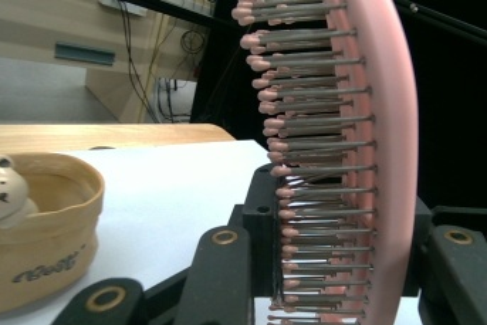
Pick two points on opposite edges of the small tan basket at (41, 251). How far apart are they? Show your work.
Actual size ≈ 9.5 cm
Edges: (46, 153), (46, 294)
Size in the image = 294 - 153 = 141 px
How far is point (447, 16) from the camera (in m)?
0.93
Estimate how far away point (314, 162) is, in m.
0.09
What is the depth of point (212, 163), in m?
0.45
